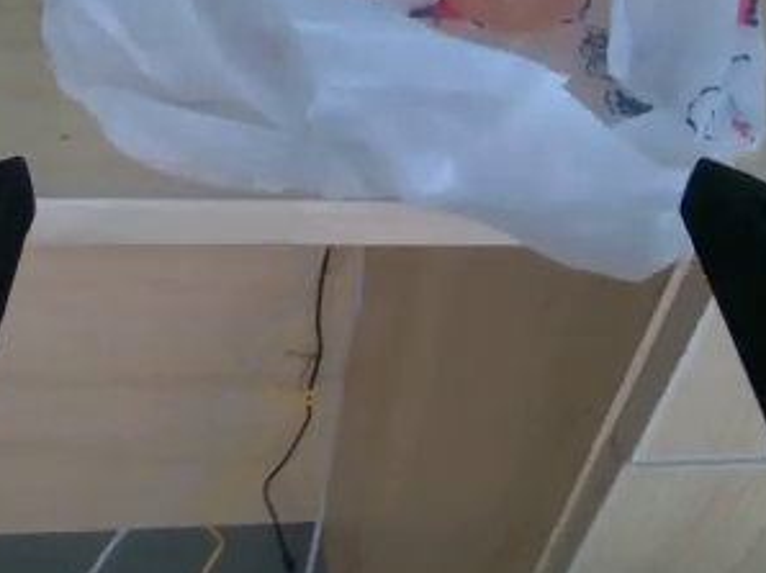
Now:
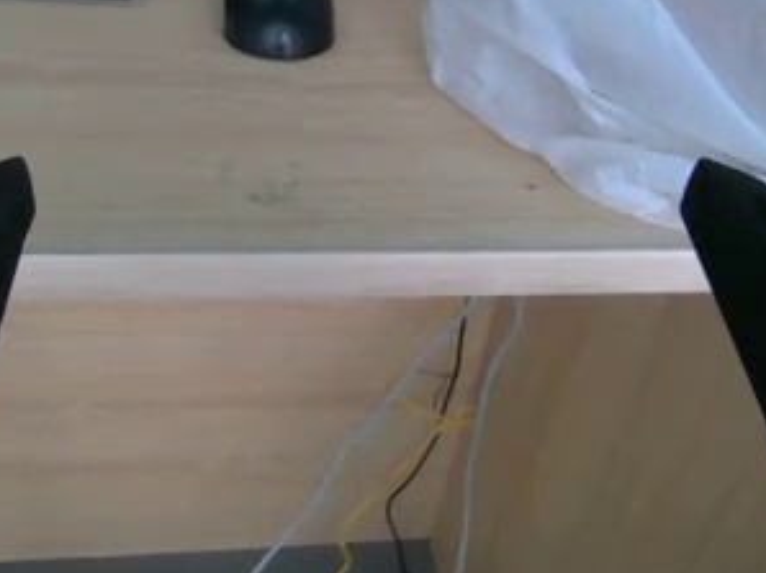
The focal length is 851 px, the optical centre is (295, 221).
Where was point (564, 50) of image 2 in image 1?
out of view
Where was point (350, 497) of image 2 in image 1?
[228, 478]
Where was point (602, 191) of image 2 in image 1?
[127, 141]
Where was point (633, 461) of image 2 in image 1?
[428, 439]
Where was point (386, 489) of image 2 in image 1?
[262, 471]
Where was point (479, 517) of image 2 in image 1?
[341, 499]
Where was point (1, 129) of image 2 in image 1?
out of view
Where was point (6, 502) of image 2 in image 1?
out of view
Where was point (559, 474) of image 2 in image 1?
[387, 454]
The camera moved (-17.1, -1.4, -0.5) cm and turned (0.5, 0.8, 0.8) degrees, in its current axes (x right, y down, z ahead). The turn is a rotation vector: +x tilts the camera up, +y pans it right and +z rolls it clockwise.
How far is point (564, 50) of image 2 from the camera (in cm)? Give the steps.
Match in image 1: out of view, so can't triangulate
Estimated depth ≈ 31.0 cm
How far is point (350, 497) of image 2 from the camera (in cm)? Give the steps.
Match in image 1: (228, 478)
Lens distortion: small
Without the rotation = (228, 478) rotated by (-0.5, -0.8, -0.8) degrees = (219, 487)
Parallax in x = 219 − 350 = -131 px
Pixels from centre = 219 − 295 = -76 px
Depth = (focal length × move right − pixels from centre × move ahead) ÷ parallax = (851 × (-17.1) − (-76) × (-0.5)) ÷ (-131) = (-14552.1 − 38) ÷ (-131) = -14590.1 ÷ (-131) = 111.4 cm
